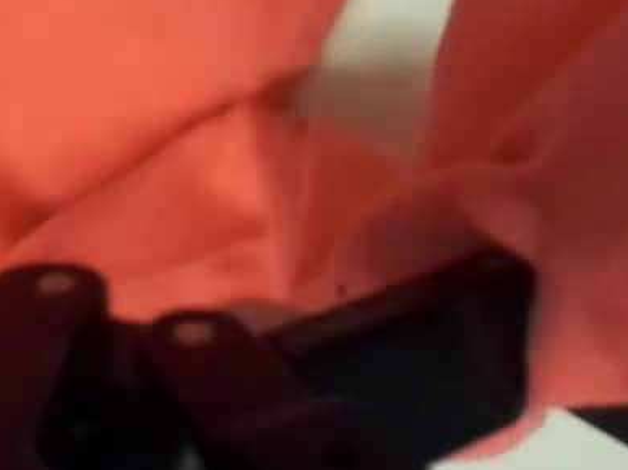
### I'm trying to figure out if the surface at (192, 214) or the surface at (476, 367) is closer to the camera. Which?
the surface at (476, 367)

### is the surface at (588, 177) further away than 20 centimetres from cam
no

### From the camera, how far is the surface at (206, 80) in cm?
~24.6 centimetres

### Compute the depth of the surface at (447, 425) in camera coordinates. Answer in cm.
~10.2 centimetres

